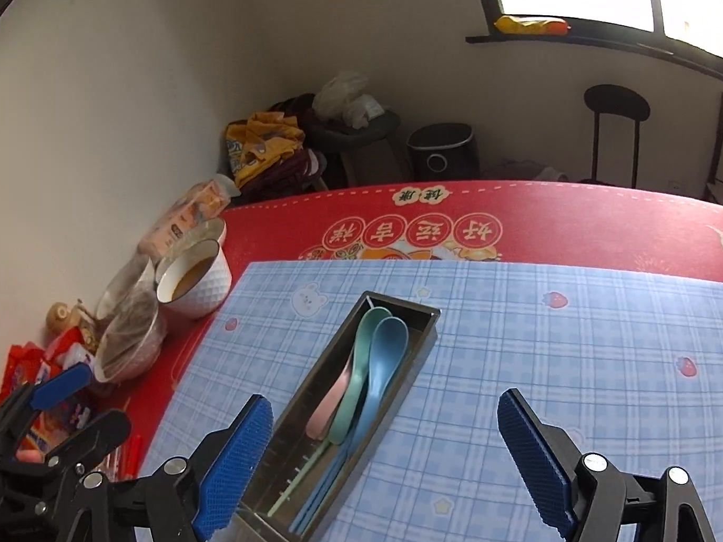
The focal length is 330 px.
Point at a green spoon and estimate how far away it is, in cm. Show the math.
Pixel: (374, 315)
Endpoints: (330, 441), (379, 307)
Apparent size = √((379 - 330)² + (441 - 307)²) = 143 px
True size ≈ 14.9 cm
Depth = focal length · true size / apparent size = 330 · 14.9 / 143 = 34.4 cm
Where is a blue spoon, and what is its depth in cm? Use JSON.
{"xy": [388, 346], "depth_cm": 32.7}
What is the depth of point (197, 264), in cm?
54.5
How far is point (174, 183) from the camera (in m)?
0.751
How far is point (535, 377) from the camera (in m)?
0.291
